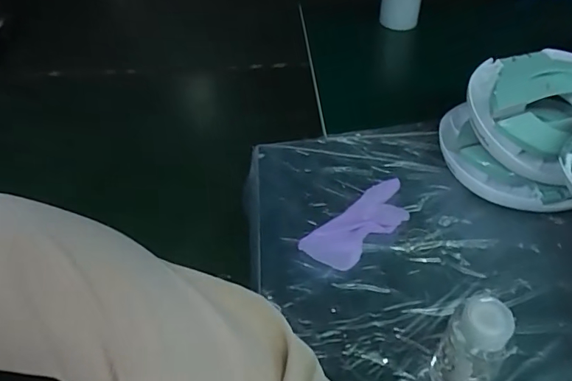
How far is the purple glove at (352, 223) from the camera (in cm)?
67.3
